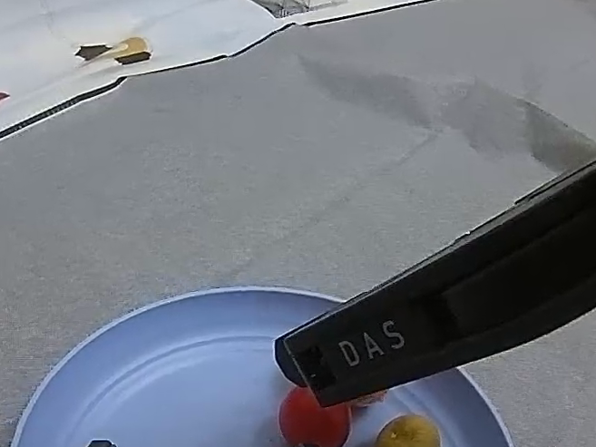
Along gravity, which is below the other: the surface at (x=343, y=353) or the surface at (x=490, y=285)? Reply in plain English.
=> It's the surface at (x=343, y=353).
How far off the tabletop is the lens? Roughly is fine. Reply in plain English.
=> It's 0.25 m up.
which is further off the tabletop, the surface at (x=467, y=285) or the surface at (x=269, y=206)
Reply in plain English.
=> It's the surface at (x=467, y=285).
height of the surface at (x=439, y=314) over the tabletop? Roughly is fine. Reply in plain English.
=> It's 0.16 m up.
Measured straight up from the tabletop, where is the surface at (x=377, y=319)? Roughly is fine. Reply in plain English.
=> It's 0.15 m up.
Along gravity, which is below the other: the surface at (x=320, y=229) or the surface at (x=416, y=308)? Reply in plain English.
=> The surface at (x=320, y=229) is lower.
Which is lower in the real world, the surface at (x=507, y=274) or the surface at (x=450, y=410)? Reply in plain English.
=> It's the surface at (x=450, y=410).
